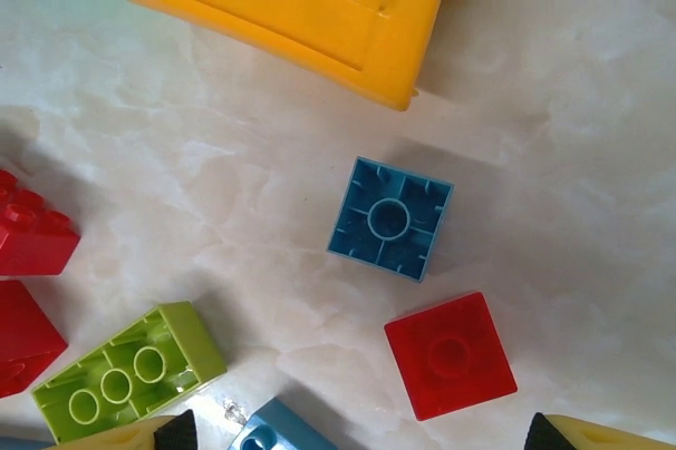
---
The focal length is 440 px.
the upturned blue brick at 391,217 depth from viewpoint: 6 in.
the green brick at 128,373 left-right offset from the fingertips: Left: 3 in.
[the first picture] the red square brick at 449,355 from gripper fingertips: 2 in.
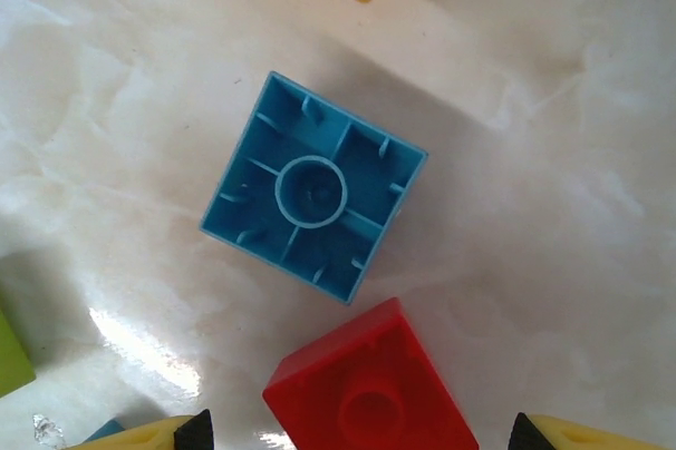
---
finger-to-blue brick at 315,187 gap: 2 in.
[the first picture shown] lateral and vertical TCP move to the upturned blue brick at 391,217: Right: 0 in, up: 1 in.
